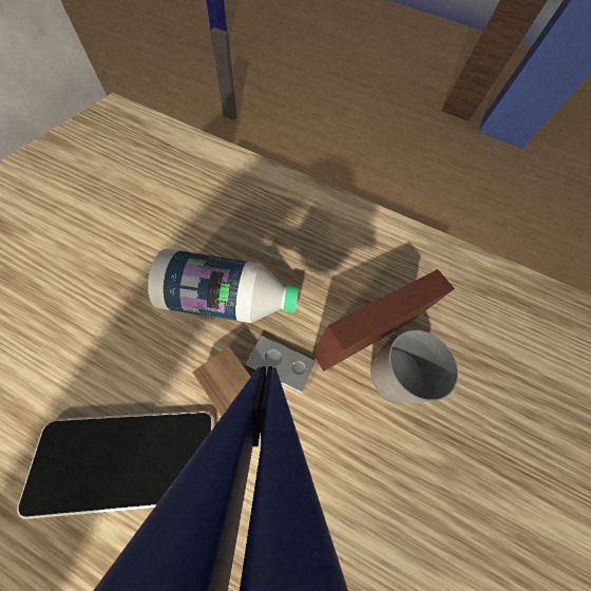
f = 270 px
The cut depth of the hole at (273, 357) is 9 millimetres.
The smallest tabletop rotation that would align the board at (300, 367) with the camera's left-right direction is 24°.
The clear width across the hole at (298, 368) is 14 millimetres.
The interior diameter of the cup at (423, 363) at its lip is 63 millimetres.
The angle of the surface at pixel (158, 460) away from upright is 90°.
